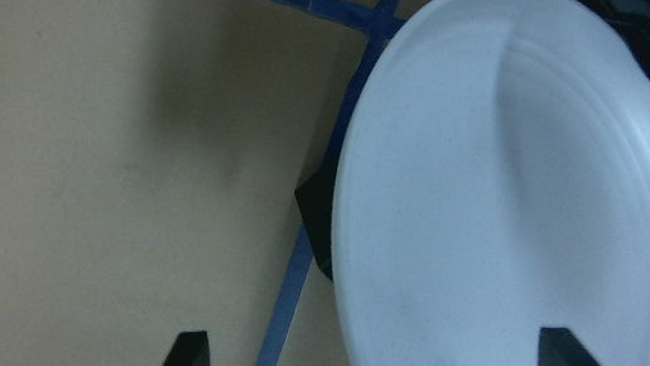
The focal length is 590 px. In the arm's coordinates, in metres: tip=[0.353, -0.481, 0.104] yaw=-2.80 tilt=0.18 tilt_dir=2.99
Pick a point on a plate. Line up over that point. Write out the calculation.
Plate: pixel (521, 192)
Where the gripper would land: (354, 310)
Offset right in the image ≈ 0.083 m
Offset up in the image ≈ 0.016 m
Image right, in the arm's axes = (cos(yaw), sin(yaw)) = (cos(-2.80), sin(-2.80)) = (-0.942, -0.335)
Image up, in the arm's axes = (-sin(yaw), cos(yaw)) = (0.335, -0.942)
Move = offset right × image right + offset up × image up = 0.083 × (-0.942, -0.335) + 0.016 × (0.335, -0.942) = (-0.073, -0.043) m
Target = tip + move = (0.353, -0.481) + (-0.073, -0.043) = (0.280, -0.524) m
Distance to move = √((-0.073)² + (-0.043)²) = 0.085 m
Already lined up (within 0.02 m)? 0.085 ≥ 0.02, so no
